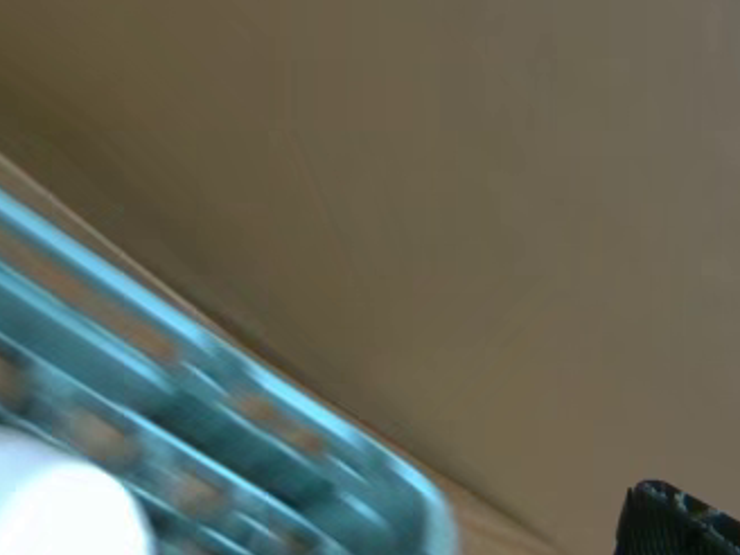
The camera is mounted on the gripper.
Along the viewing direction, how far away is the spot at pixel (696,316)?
about 393 millimetres

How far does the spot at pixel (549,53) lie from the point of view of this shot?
about 308 millimetres

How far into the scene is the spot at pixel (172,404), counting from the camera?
about 380 millimetres

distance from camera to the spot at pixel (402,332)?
about 454 millimetres

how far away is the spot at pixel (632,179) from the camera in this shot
about 344 millimetres

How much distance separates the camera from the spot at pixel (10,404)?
about 347 millimetres

